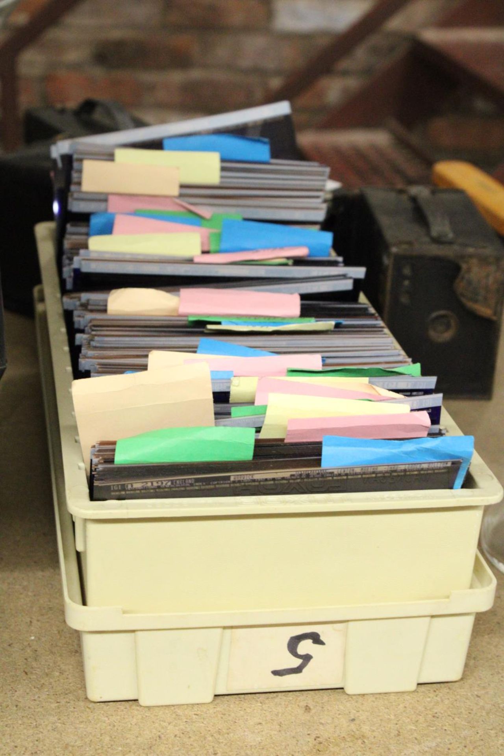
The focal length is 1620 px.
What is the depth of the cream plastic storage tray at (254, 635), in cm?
66.0
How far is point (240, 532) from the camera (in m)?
0.642
